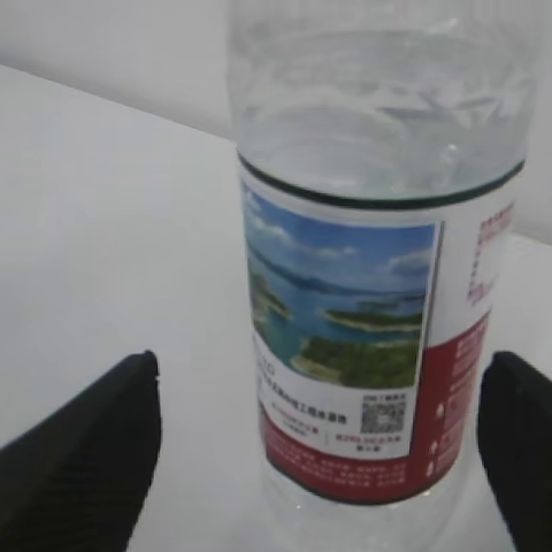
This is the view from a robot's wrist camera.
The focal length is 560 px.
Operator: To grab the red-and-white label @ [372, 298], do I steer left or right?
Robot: right
